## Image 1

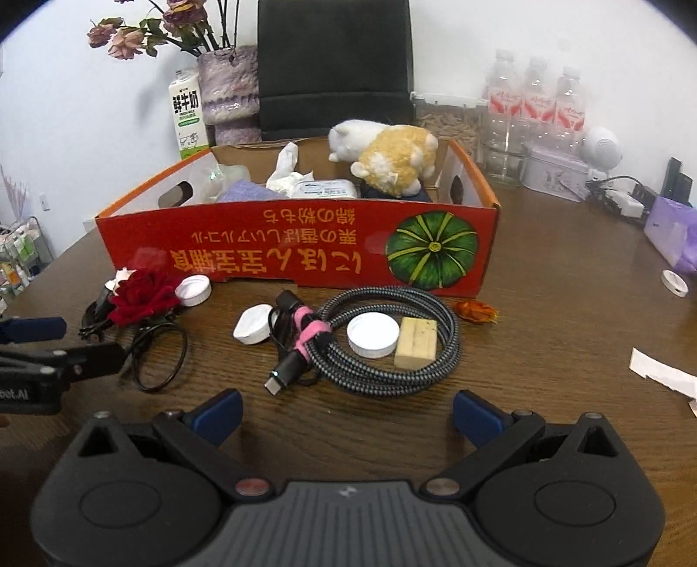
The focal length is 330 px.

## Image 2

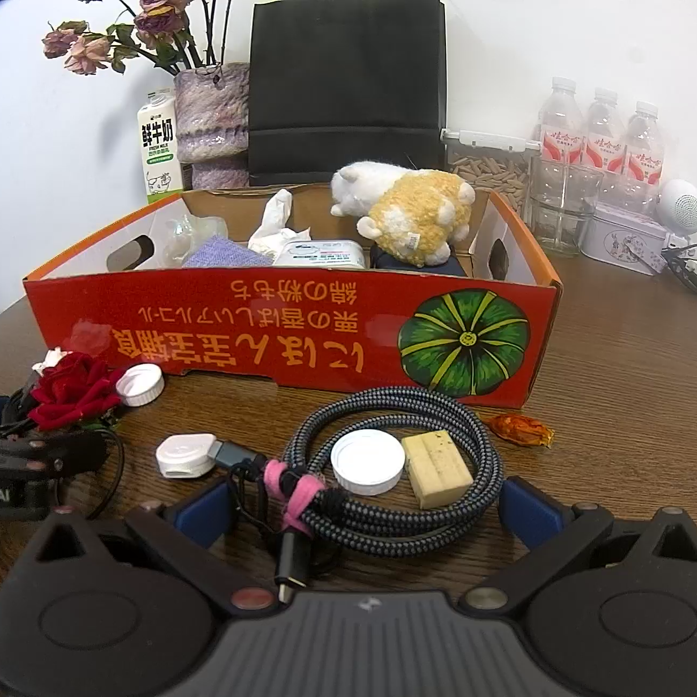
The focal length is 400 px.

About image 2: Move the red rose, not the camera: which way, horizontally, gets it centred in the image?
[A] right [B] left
[A]
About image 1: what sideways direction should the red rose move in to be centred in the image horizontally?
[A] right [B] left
[A]
